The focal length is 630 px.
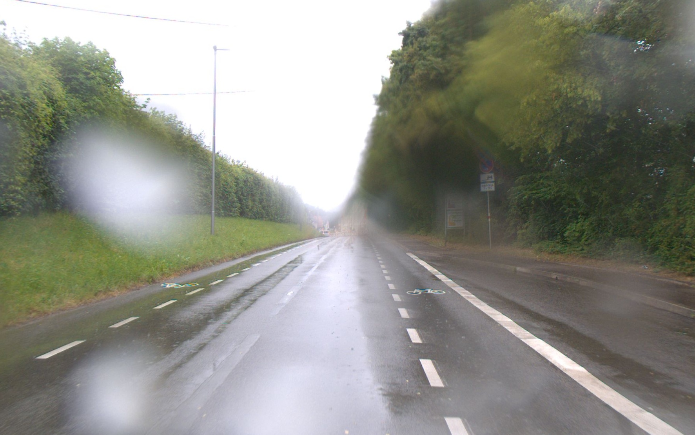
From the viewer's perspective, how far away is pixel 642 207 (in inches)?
635

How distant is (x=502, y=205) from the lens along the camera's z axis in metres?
25.6

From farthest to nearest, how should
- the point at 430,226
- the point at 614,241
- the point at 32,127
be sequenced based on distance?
the point at 430,226, the point at 614,241, the point at 32,127

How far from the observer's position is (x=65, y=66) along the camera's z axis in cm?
1656

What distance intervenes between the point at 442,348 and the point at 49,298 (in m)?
6.44

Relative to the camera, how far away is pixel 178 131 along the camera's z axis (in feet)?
85.7

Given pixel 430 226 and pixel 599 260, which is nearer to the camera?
pixel 599 260

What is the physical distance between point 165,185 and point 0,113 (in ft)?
40.9

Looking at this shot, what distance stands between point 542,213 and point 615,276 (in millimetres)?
8626

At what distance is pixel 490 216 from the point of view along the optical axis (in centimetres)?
2480

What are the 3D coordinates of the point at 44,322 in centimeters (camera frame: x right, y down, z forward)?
(-430, 142, 908)

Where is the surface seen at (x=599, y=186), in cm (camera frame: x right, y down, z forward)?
(745, -88, 1854)

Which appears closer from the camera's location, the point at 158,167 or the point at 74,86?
the point at 74,86

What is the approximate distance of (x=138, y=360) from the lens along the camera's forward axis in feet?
21.8

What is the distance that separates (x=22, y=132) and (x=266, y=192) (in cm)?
4126

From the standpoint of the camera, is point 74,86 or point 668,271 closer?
point 668,271

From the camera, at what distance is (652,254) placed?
1599cm

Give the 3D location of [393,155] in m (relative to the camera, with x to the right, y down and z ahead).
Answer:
(2.54, -3.25, 34.59)

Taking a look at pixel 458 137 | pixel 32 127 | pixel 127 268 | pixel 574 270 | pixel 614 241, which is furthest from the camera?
pixel 458 137

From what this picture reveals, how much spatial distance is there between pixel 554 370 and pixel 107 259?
35.2 feet

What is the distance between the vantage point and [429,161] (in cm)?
3230

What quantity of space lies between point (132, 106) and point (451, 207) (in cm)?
1457

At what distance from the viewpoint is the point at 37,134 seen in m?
12.6
